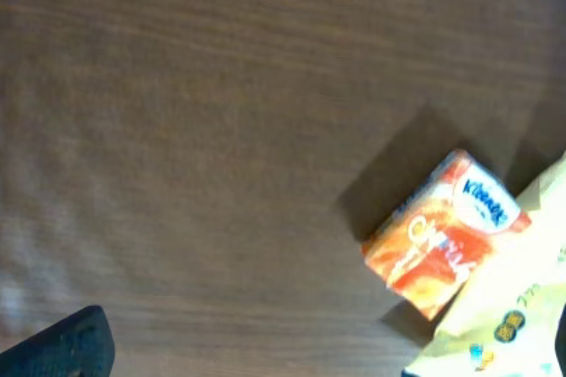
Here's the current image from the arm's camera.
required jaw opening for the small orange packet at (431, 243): 5 centimeters
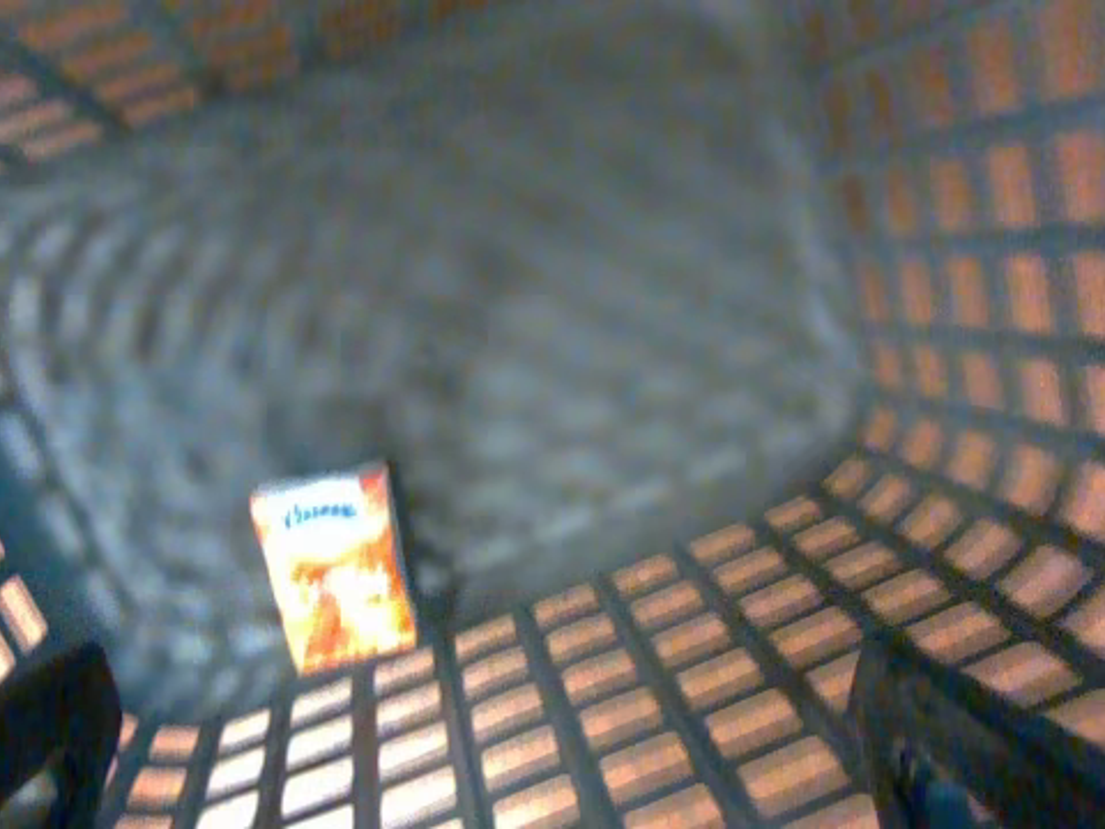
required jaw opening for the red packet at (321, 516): 5 centimeters
